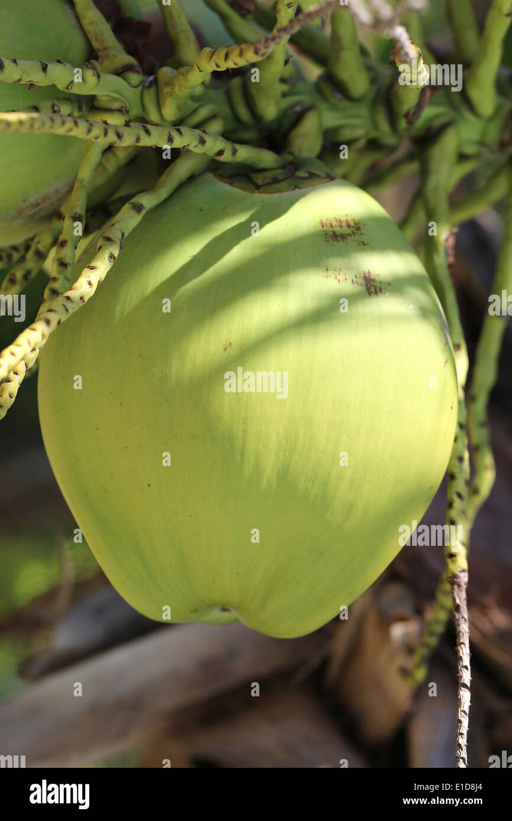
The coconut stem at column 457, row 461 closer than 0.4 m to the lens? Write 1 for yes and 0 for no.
0

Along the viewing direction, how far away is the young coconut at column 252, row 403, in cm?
Close to 42.4 cm.

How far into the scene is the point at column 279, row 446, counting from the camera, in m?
That's 0.426 m.

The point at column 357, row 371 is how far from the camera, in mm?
Its depth is about 430 mm.

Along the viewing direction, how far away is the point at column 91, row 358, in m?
Estimated at 0.444 m.

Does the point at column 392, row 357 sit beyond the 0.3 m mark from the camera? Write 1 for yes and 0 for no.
1

